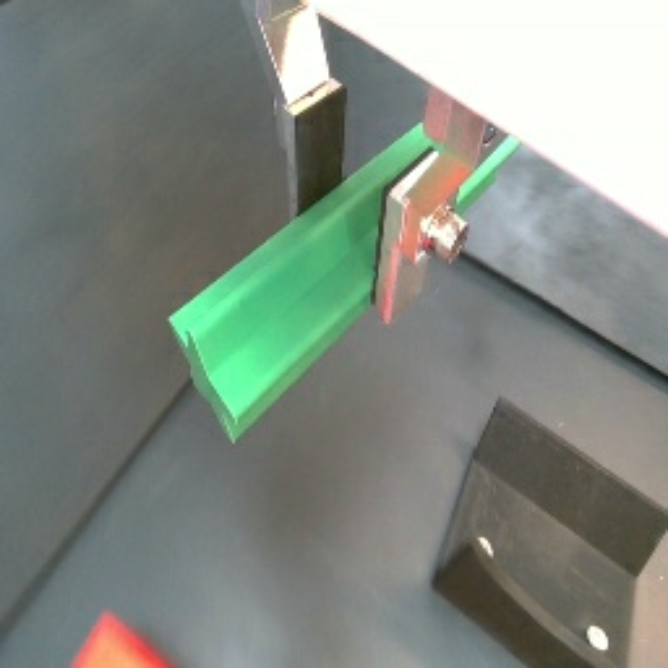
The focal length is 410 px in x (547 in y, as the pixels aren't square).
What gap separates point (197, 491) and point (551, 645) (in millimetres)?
227

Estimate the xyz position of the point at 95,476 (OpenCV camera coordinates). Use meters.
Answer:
(-0.154, 0.070, 0.270)

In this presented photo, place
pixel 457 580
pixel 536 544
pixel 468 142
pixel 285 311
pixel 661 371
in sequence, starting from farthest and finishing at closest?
pixel 661 371 → pixel 536 544 → pixel 457 580 → pixel 285 311 → pixel 468 142

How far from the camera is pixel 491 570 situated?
21.4 cm

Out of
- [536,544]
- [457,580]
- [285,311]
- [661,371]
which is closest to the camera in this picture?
[285,311]

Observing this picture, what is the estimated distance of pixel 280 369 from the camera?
126 millimetres

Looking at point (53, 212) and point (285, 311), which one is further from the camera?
point (53, 212)

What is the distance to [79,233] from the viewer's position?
26.5 centimetres

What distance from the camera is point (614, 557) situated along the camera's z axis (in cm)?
27.7

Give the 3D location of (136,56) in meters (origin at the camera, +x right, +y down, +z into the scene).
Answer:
(-0.135, -0.151, 0.290)

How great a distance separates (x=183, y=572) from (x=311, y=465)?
0.100 meters

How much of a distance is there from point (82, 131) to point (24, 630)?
9.25 inches

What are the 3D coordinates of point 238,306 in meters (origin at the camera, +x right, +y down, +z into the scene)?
(-0.026, -0.007, 0.120)

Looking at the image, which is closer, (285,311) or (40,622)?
(285,311)

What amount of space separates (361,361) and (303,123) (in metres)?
0.221

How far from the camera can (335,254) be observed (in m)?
0.142

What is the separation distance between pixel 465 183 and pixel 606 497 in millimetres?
210

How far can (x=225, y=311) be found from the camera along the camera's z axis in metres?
0.117

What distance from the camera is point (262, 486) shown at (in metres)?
0.291

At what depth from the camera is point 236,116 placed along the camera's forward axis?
0.344 meters

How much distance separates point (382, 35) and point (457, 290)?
1.072ft

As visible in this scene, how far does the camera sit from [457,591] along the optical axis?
24.9cm

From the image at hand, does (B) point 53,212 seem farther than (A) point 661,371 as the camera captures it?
No
